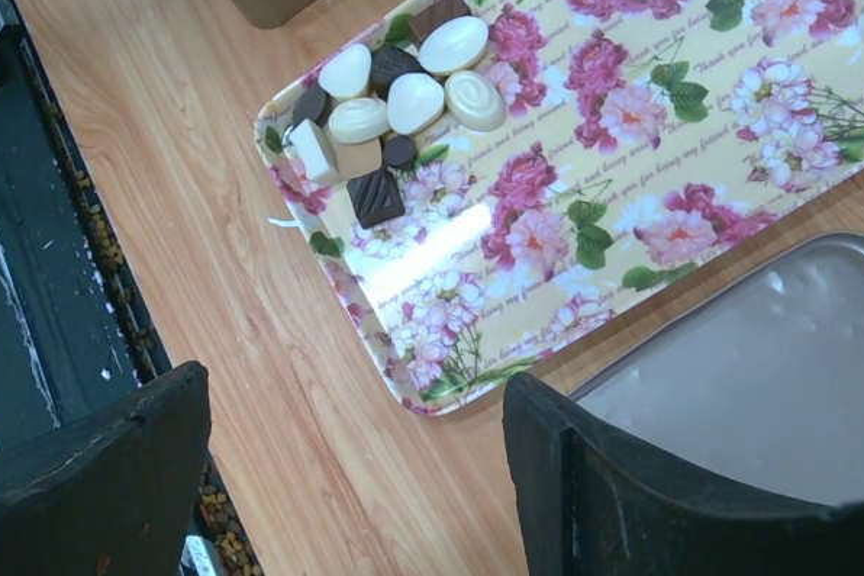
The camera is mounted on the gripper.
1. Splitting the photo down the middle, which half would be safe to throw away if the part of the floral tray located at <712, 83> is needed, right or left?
Left
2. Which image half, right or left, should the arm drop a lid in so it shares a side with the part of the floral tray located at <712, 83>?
Right
